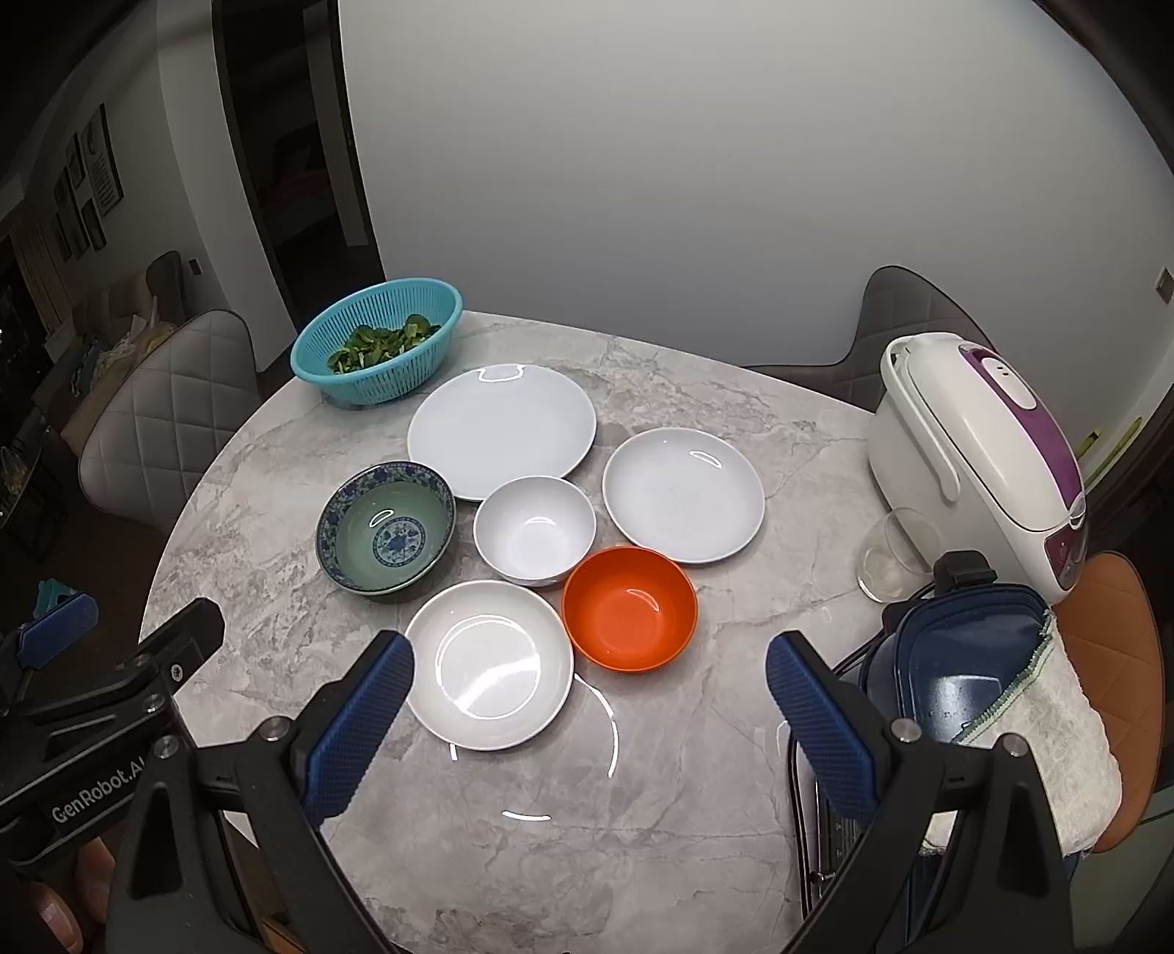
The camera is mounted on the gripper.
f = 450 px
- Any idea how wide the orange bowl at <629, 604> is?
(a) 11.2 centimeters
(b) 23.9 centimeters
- (a) 11.2 centimeters
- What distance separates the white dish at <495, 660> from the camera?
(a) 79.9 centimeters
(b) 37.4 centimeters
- (b) 37.4 centimeters
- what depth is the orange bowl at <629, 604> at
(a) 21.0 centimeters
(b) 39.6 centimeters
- (b) 39.6 centimeters
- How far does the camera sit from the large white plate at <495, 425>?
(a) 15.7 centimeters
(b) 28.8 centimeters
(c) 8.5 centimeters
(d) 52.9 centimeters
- (d) 52.9 centimeters
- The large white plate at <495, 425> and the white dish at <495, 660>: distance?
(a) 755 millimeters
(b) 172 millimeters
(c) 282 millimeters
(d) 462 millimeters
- (c) 282 millimeters
